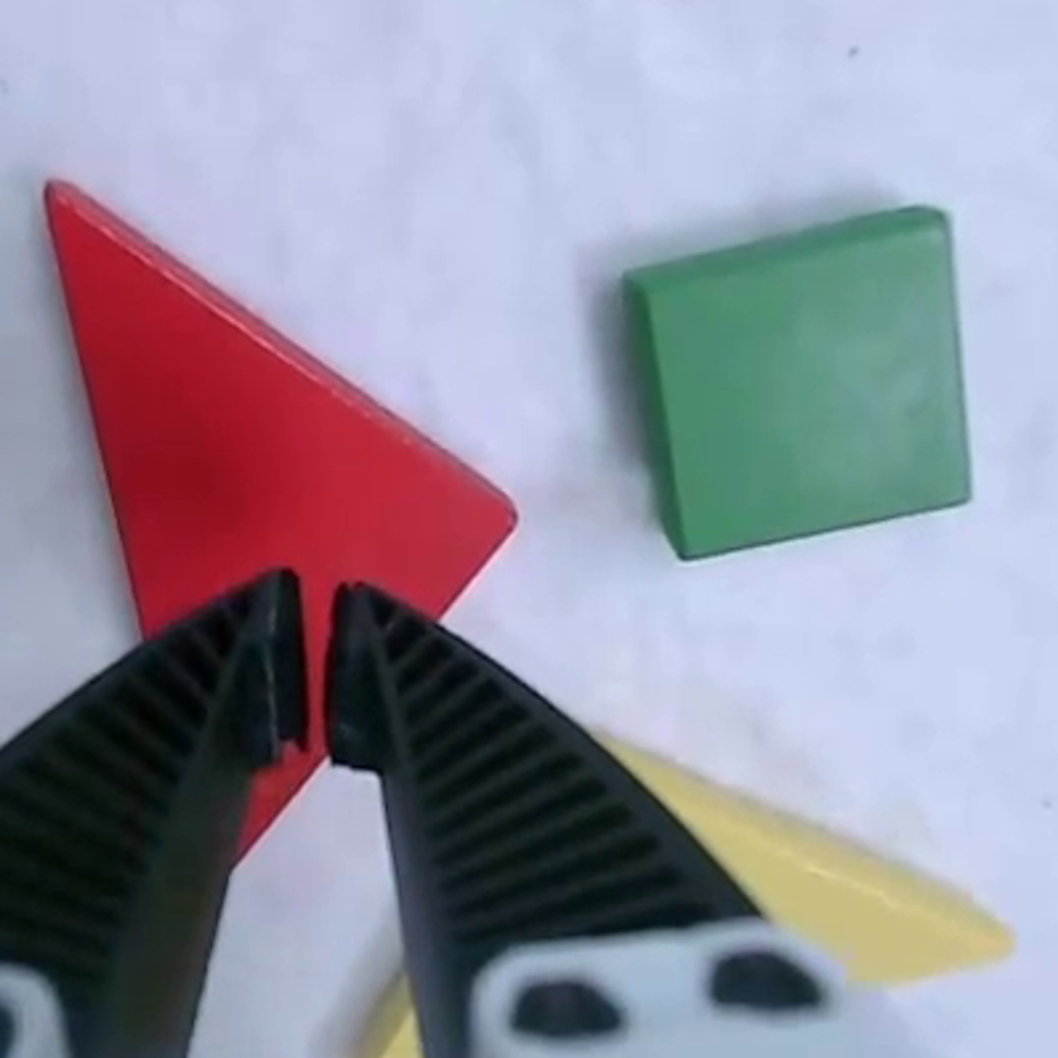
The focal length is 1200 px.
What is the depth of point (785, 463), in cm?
14.2
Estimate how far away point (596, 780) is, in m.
0.097
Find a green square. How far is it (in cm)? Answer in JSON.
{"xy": [801, 376], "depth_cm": 13.9}
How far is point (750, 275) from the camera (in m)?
0.136
